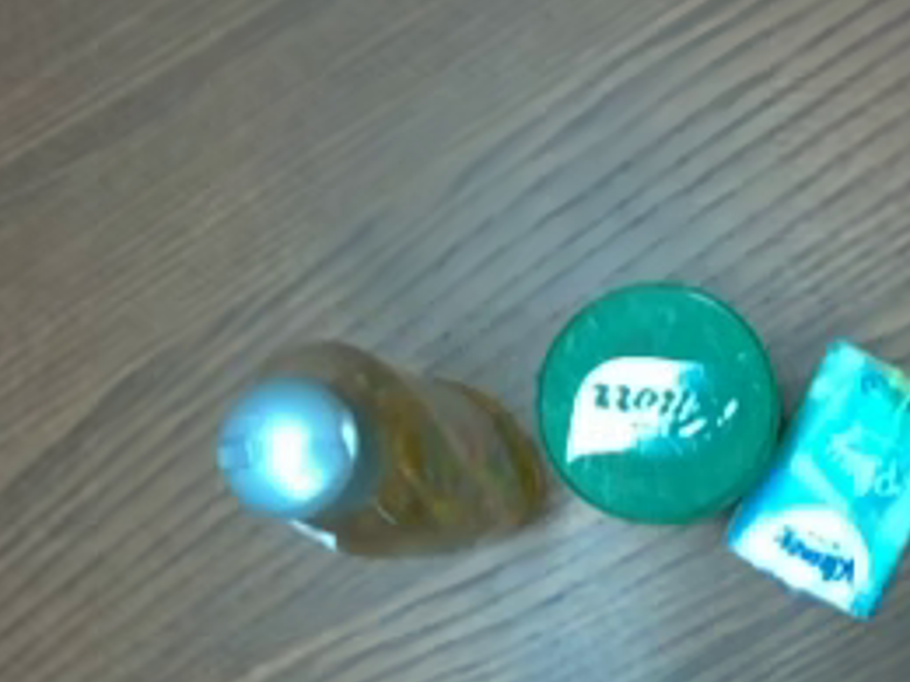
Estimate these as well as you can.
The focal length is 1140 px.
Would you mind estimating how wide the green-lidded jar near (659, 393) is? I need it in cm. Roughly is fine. About 6 centimeters
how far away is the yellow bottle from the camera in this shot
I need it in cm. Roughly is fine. About 24 centimeters
